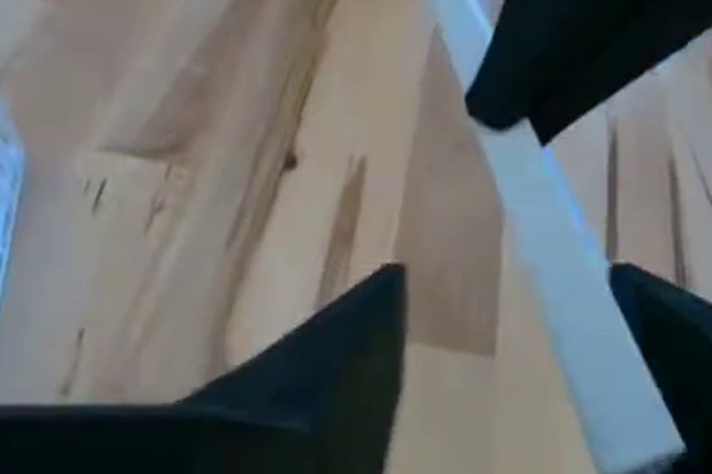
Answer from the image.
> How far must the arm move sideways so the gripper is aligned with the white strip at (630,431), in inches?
right 0.5
